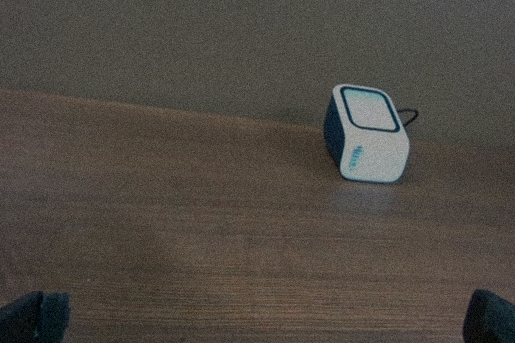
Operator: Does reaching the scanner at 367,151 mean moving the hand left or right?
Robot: Right.
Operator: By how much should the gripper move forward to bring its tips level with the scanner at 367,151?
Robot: 39.8 centimetres.
